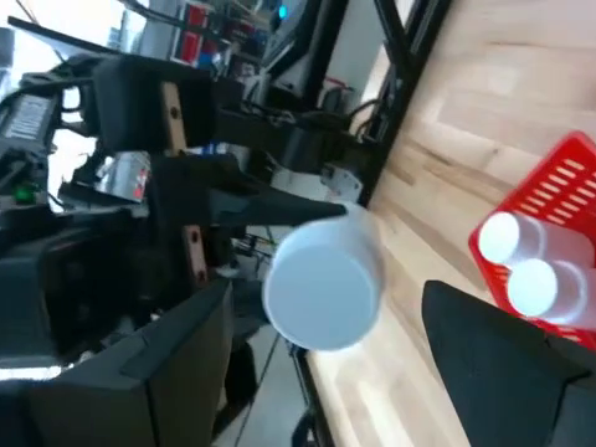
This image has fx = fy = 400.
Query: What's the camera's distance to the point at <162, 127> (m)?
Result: 0.184
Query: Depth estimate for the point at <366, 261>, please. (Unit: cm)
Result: 12.3
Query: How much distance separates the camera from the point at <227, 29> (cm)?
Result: 315.6
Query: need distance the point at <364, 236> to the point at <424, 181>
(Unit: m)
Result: 0.397
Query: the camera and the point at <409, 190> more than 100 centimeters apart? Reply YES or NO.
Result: NO
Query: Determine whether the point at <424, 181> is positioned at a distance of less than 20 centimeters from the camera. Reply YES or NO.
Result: NO
